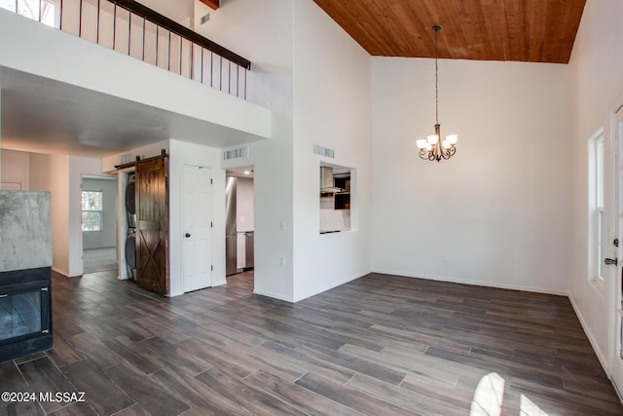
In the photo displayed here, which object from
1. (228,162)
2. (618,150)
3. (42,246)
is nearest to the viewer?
(618,150)

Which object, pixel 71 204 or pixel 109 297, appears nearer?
pixel 109 297

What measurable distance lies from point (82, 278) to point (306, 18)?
21.3 feet

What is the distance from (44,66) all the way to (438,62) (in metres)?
5.99

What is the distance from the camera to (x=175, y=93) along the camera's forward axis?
3.57 metres

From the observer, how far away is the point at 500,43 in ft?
15.6

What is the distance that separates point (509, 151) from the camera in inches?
211

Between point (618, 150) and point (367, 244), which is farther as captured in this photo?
point (367, 244)

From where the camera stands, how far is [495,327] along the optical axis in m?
3.66

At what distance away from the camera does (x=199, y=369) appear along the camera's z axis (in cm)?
271

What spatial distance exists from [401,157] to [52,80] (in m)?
5.56

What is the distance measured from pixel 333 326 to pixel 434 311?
5.03 ft

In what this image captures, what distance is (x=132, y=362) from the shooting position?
284 centimetres

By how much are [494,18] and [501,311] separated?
3924mm

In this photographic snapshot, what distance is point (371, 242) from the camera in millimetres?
6734

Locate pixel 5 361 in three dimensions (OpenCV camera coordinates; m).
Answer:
(-2.86, 1.43, 2.90)

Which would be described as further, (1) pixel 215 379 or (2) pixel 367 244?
(2) pixel 367 244

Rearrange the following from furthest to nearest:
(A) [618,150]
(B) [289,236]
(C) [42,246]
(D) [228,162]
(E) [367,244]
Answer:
(E) [367,244], (D) [228,162], (B) [289,236], (C) [42,246], (A) [618,150]

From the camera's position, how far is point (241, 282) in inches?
232

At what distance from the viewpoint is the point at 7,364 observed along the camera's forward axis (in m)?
2.85

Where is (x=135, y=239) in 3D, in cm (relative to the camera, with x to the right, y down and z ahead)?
(-324, 57, 572)

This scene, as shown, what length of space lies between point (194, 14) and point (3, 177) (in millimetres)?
6004

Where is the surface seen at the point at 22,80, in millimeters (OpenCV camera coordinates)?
(-2500, -1104, 2691)
